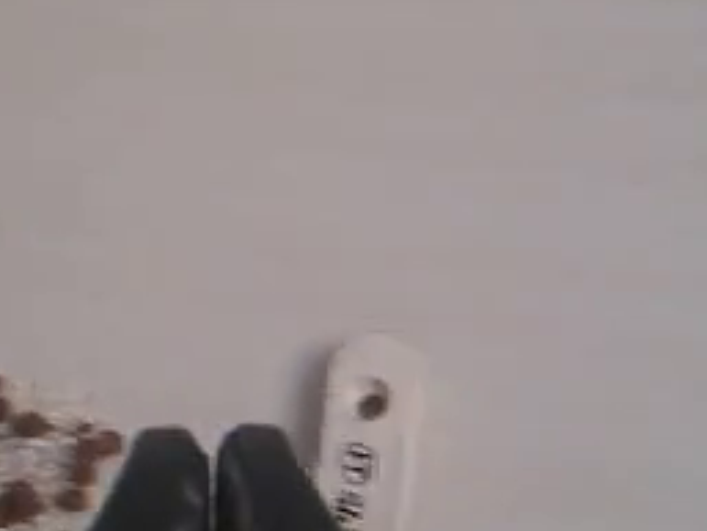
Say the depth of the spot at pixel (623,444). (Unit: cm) 37.0 cm
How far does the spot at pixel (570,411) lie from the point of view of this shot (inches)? 14.9 in
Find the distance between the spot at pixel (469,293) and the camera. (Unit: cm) 40.9 cm
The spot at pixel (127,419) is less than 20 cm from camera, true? No
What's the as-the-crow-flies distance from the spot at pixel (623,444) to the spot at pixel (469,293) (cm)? 6.5 cm
